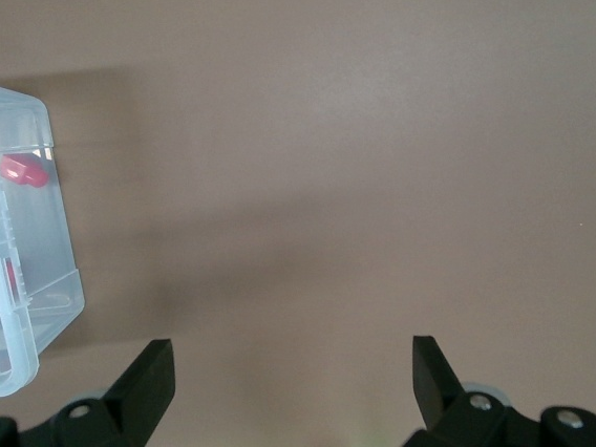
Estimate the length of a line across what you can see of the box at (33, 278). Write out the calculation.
Physical size ≈ 36.3 cm
Edge pixels: (33, 98), (33, 378)
Apparent size = 378 - 98 = 280 px
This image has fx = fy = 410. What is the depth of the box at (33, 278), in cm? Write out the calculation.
Depth = focal length × physical size / apparent size = 410 × 36.3 / 280 = 53.2 cm
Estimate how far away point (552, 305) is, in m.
0.631
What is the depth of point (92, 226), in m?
0.611
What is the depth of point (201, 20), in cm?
57.0
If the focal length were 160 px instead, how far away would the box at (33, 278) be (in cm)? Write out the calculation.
Depth = focal length × physical size / apparent size = 160 × 36.3 / 280 = 20.7 cm
